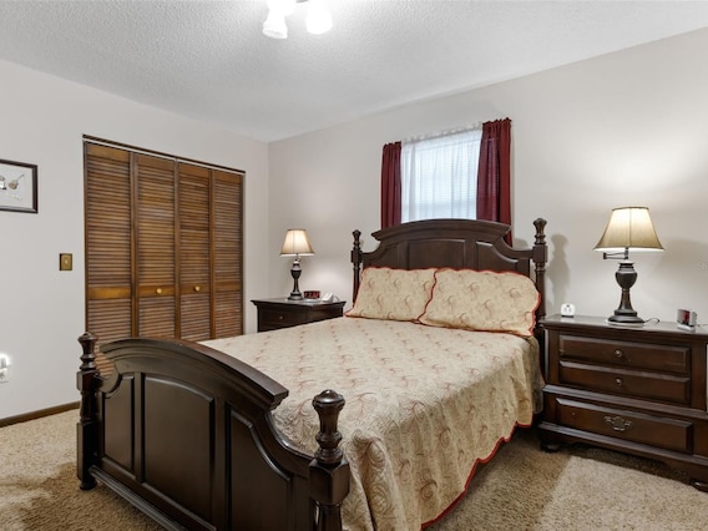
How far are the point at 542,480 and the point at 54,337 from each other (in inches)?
133

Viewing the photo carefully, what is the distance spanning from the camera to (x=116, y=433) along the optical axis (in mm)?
1900

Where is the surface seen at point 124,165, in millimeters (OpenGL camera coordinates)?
(-1963, 855, -3514)

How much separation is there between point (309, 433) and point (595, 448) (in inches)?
83.5

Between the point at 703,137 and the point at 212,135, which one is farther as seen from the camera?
the point at 212,135

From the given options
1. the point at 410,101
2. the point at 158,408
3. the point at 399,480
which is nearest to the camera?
the point at 399,480

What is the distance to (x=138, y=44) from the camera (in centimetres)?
261

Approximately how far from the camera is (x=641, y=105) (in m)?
2.69

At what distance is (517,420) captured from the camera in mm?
2246

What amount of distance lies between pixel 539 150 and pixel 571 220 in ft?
1.83

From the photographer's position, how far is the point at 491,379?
6.38ft

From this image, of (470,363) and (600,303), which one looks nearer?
(470,363)

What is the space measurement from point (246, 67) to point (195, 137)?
1.35 m

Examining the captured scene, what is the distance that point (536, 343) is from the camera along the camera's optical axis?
8.54 feet

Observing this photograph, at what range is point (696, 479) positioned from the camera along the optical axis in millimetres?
2094

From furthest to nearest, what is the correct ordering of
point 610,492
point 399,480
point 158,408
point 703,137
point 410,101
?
1. point 410,101
2. point 703,137
3. point 610,492
4. point 158,408
5. point 399,480

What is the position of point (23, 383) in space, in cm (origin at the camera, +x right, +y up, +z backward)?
(-235, -84, -290)

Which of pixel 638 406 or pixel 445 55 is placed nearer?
pixel 638 406

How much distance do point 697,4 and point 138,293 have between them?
4258mm

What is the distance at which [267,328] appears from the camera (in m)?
3.86

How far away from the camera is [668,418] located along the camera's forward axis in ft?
7.18

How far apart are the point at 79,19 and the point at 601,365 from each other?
11.6 feet

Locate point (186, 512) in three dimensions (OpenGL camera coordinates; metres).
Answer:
(-0.62, -0.92, -1.53)
